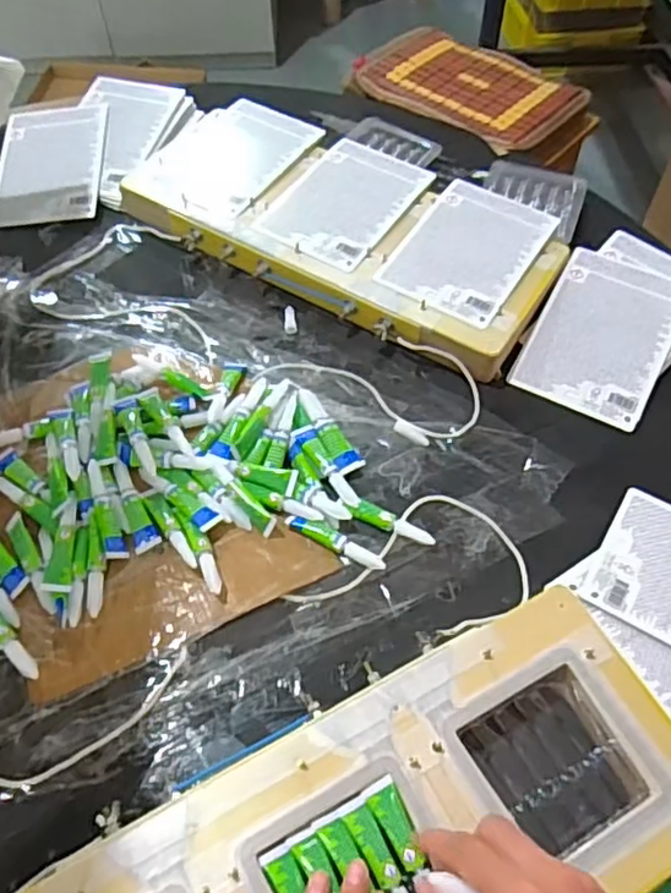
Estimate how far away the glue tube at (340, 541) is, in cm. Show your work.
Endpoints: (289, 516), (384, 569)
Actual span ≈ 8.2 cm
Span in the image = √((384 - 289)² + (569 - 516)²) = 109 px
Focal length ≈ 710 px
Distance = focal length × actual span / span in the image = 710 × 8.2 / 109 = 53.4 cm
